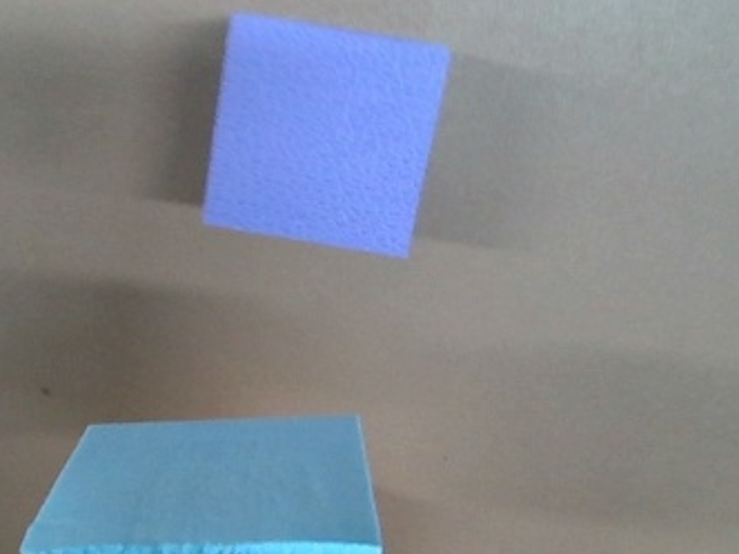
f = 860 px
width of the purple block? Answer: Around 60 millimeters.
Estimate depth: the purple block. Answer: Around 238 millimeters.
